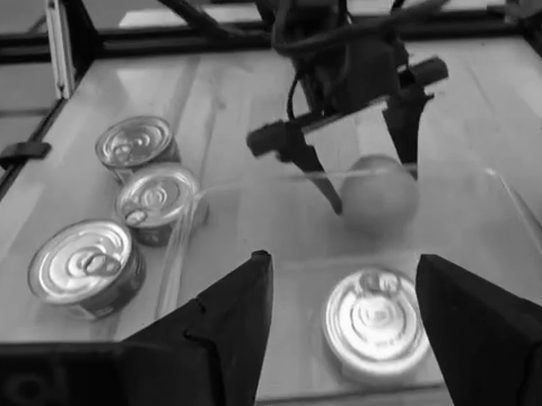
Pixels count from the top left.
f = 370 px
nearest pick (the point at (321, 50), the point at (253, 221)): The point at (321, 50)
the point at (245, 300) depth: 7.5 cm
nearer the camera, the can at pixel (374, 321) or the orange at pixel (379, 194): The can
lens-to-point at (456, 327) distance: 7.6 cm
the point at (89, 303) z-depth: 30.7 cm
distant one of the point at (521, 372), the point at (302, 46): The point at (302, 46)
